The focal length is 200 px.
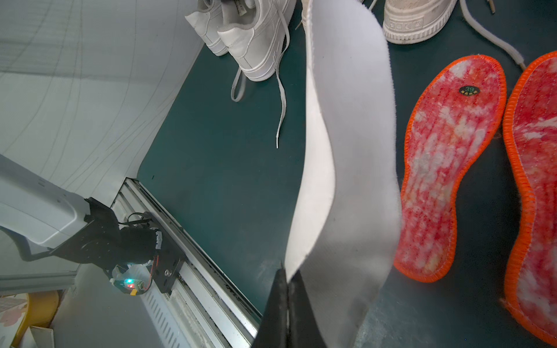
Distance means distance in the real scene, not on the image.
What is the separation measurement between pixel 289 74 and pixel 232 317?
395 mm

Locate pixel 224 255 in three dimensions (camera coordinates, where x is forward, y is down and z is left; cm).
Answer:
(32.2, 13.1, 9.6)

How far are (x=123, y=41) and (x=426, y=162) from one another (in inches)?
27.14

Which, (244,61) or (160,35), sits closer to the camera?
(244,61)

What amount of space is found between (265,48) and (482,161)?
352 millimetres

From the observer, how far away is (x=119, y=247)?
32.5 cm

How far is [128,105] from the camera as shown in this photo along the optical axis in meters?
0.534

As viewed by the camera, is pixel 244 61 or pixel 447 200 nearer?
pixel 447 200

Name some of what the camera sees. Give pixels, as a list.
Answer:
- insole [346,145]

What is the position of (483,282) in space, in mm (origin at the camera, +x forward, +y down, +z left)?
(171, 92, -177)

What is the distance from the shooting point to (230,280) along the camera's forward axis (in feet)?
0.994

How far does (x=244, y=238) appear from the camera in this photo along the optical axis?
12.27 inches

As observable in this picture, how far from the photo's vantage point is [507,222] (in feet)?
0.578

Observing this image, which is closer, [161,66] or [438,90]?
[438,90]

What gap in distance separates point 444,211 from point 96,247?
0.467 metres

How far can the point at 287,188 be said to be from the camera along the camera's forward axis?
0.303 metres

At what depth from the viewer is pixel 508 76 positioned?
21.1cm

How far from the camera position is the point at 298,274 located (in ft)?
0.274
